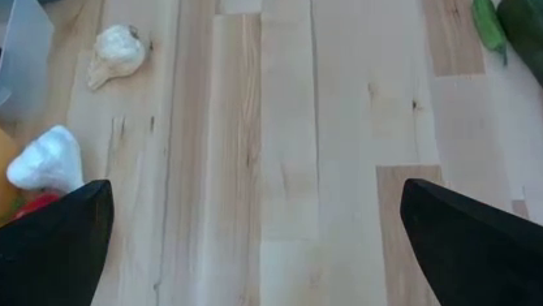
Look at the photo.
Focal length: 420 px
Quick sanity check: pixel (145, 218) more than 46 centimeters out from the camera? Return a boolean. false
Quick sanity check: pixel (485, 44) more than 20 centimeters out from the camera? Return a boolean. true
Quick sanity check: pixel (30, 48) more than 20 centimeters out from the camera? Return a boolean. true
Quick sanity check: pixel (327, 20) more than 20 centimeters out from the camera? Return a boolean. true
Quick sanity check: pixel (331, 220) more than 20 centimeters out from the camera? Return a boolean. true
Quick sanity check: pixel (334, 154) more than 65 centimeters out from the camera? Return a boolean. false
